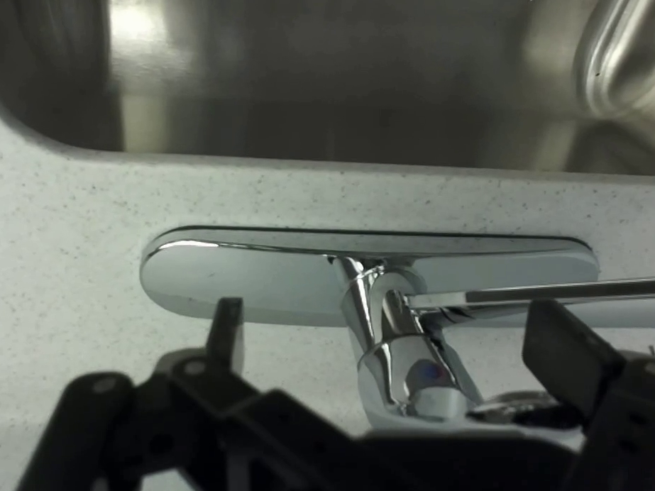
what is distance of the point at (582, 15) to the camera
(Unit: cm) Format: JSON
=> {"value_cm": 37}
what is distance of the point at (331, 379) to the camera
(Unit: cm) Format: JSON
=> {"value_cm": 36}
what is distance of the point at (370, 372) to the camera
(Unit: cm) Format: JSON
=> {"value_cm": 24}
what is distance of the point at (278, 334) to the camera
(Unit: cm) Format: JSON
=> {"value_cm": 32}
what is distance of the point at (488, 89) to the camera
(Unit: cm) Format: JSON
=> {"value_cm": 38}
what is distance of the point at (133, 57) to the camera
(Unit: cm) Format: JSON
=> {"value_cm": 33}
